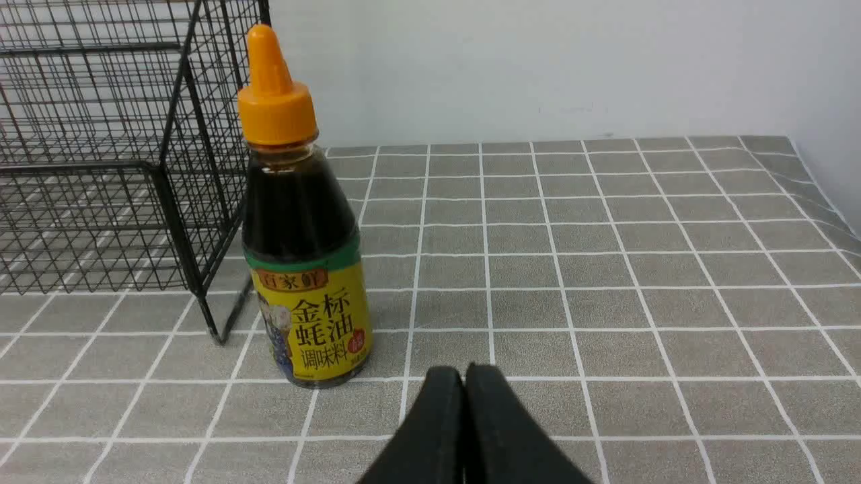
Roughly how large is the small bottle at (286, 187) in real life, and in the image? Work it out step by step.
True size: about 17.6 cm
Endpoints: (247, 40), (339, 383)
Apparent size = sqrt((339 - 247)^2 + (383 - 40)^2) = 355 px
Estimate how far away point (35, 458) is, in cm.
30.4
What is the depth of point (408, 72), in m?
0.54
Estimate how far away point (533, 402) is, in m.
0.31
